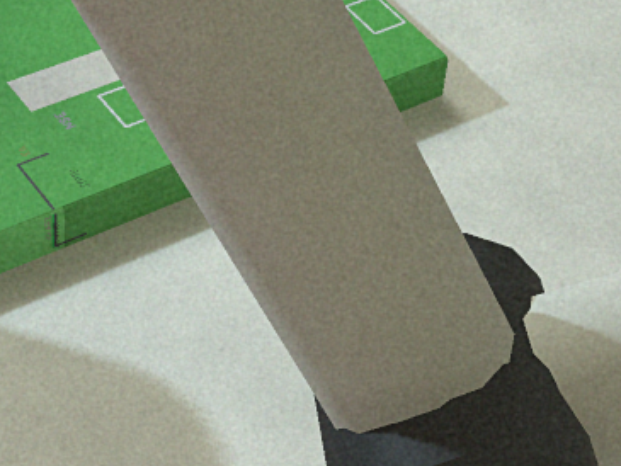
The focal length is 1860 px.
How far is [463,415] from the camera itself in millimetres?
400

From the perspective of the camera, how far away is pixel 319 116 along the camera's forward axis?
1.176 feet

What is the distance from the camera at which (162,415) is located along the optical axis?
57.3 centimetres

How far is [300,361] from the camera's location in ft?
1.331

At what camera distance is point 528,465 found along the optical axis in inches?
15.67

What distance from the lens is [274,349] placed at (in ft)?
1.956
